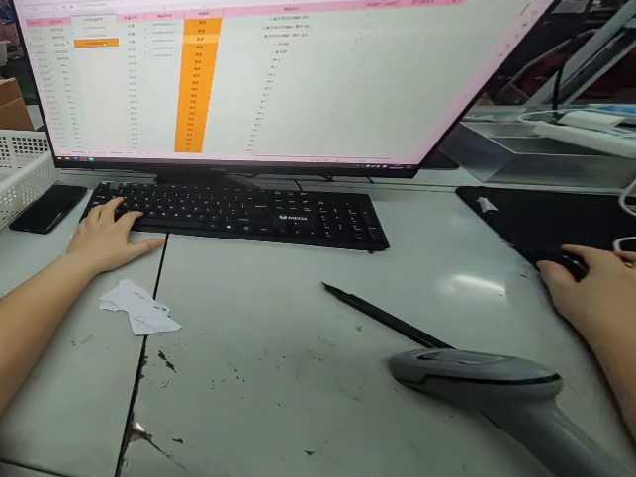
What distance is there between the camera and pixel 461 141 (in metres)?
0.90

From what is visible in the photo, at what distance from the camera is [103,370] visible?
10.31 inches

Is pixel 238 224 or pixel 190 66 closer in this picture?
pixel 190 66

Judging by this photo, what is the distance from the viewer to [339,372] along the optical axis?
1.236ft

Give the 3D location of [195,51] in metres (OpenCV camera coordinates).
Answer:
(-0.116, -0.289, 0.342)

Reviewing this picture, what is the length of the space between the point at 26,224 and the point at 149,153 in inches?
10.09

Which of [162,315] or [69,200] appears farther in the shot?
[69,200]

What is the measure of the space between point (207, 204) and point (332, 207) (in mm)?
187

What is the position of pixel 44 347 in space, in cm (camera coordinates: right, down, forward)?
(-23.8, 15.1, 23.6)

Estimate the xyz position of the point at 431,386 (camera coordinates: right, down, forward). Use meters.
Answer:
(0.080, 0.162, 0.368)

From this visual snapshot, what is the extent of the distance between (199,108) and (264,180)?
0.879ft

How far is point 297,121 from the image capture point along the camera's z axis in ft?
1.54

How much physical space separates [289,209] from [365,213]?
0.351 feet

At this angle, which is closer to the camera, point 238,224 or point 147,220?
point 147,220

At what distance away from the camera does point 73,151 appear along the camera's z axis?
0.39 m

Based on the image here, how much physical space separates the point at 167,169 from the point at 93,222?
0.22 m

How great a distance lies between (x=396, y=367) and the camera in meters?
0.39

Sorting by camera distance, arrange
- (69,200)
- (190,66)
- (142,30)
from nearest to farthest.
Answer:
(142,30)
(190,66)
(69,200)

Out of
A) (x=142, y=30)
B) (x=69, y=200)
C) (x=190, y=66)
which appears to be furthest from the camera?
(x=69, y=200)

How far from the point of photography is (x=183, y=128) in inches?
16.44

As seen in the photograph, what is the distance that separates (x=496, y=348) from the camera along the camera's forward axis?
0.46 metres

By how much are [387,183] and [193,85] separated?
1.602ft

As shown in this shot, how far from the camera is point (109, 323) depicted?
0.988ft
